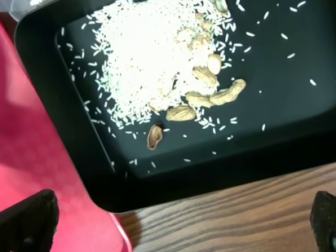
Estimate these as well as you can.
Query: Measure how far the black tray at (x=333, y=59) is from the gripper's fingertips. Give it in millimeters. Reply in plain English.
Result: The black tray at (x=333, y=59) is located 191 millimeters from the end effector's fingertips.
